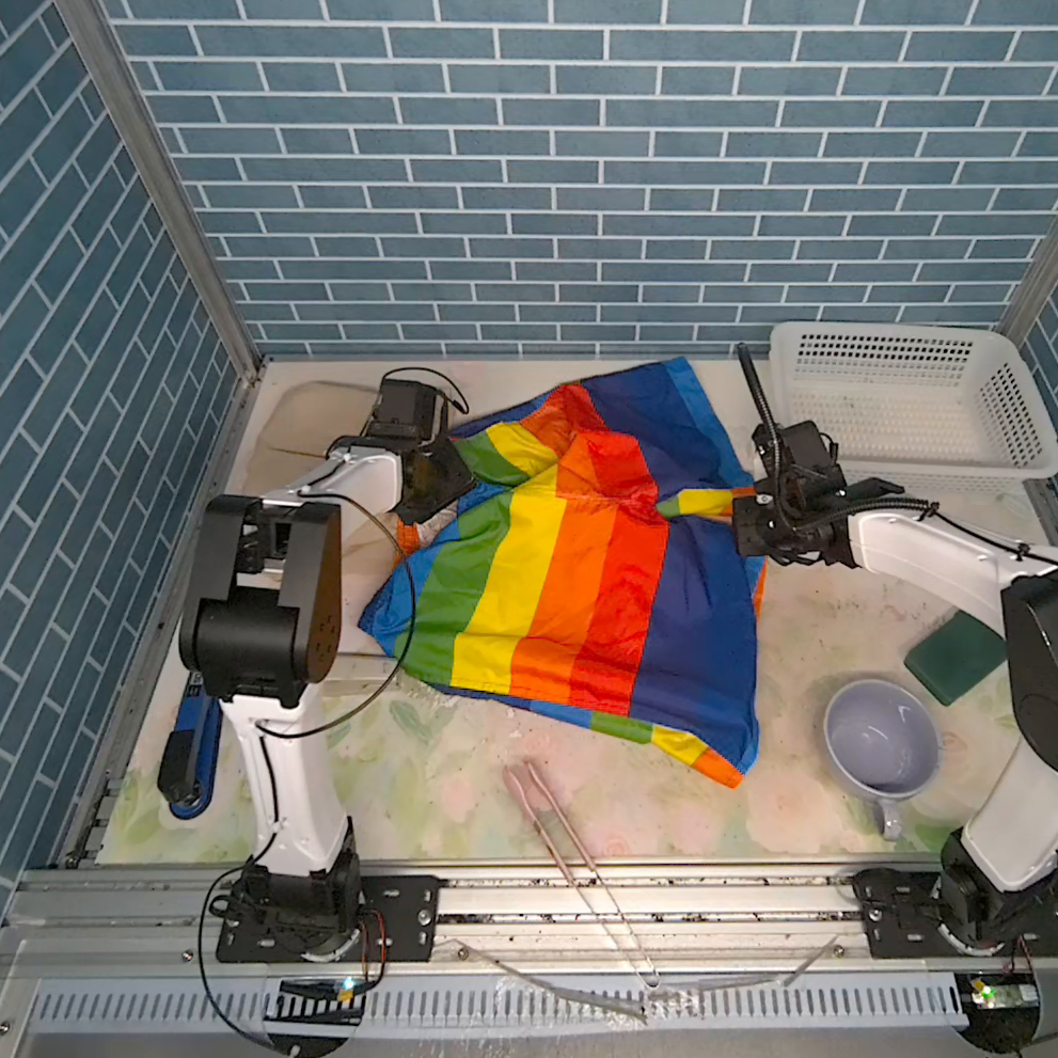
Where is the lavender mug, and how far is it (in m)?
(882, 737), 0.861 m
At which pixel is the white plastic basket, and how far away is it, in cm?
(932, 406), 119.4 cm
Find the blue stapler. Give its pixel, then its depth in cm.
(188, 758), 80.0 cm
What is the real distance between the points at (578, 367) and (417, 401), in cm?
40.9
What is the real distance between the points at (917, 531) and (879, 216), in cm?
60.6
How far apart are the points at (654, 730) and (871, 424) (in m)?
0.58
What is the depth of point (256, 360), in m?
1.28
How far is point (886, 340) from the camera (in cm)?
115.4
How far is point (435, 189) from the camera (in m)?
1.04
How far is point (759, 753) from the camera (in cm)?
84.6
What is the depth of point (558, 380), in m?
1.21
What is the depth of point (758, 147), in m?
1.00
